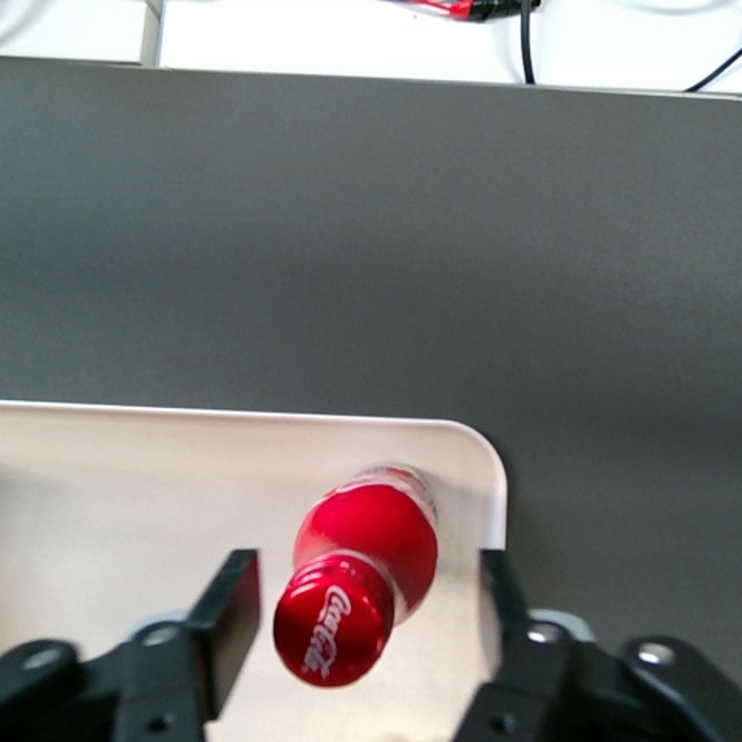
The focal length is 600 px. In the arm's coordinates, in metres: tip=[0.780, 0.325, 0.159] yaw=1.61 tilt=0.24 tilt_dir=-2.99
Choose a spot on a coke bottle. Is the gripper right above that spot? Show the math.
Coke bottle: at (357, 574)
Going straight down, the gripper lands at: (361, 576)
Error right in the picture ~ 0.001 m
Error up in the picture ~ 0.004 m
Picture right, in the arm's axes = (cos(yaw), sin(yaw)) = (cos(1.61), sin(1.61)) = (-0.039, 0.999)
Picture up, in the arm's axes = (-sin(yaw), cos(yaw)) = (-0.999, -0.039)
Move = error right * picture right + error up * picture up = 0.001 * (-0.039, 0.999) + 0.004 * (-0.999, -0.039) = (-0.004, 0.001) m
New position = tip + move = (0.780, 0.325) + (-0.004, 0.001) = (0.776, 0.326) m
Length of the move = sqrt((-0.004)**2 + 0.001**2) = 0.004 m
Lined up (within 0.02 m)? 0.004 < 0.02, so yes
